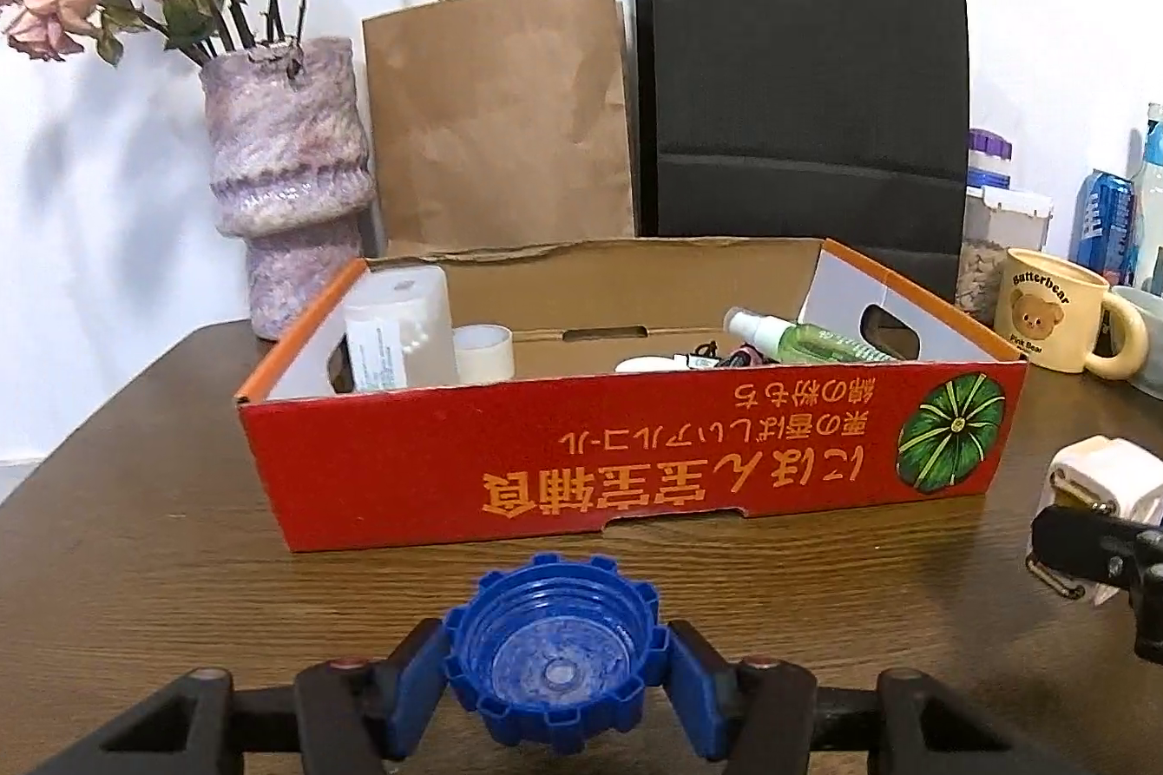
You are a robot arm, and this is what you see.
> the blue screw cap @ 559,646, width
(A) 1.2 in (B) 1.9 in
B
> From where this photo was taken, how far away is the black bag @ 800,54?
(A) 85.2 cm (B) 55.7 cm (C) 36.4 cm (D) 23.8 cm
C
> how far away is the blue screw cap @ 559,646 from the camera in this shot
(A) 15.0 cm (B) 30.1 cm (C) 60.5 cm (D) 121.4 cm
A
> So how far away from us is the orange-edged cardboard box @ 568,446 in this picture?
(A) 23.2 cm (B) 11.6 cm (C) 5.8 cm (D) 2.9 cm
A
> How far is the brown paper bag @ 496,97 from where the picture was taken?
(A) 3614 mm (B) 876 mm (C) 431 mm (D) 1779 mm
C
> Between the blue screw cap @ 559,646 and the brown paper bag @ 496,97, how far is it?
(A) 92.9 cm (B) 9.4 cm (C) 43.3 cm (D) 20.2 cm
C
